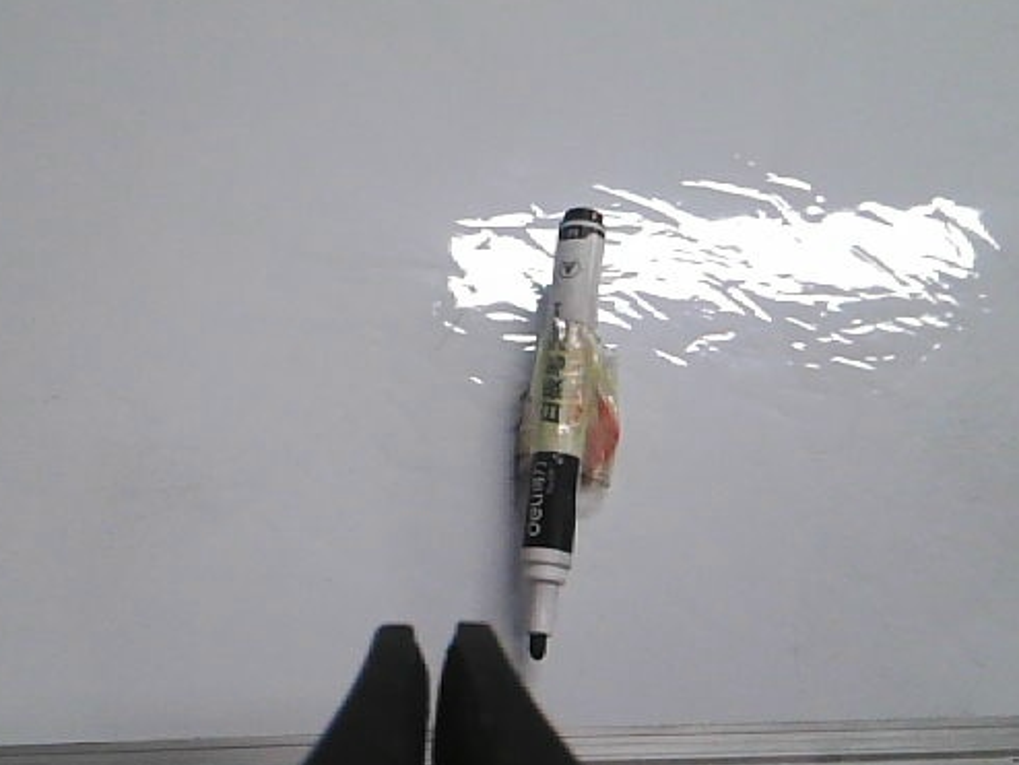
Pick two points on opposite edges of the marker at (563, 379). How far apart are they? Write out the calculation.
Physical size ≈ 13.7 cm
Opposite edges: (540, 657), (578, 209)
Size in the image = √((578 − 540)² + (657 − 209)²) = 450 px
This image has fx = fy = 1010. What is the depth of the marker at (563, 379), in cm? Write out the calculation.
Distance from the camera = focal length × physical size / size in the image = 1010 × 13.7 / 450 = 30.7 cm
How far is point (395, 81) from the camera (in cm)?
36.5
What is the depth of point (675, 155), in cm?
36.0
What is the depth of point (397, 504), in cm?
31.3
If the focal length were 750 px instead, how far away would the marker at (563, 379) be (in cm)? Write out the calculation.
Distance from the camera = focal length × physical size / size in the image = 750 × 13.7 / 450 = 22.8 cm
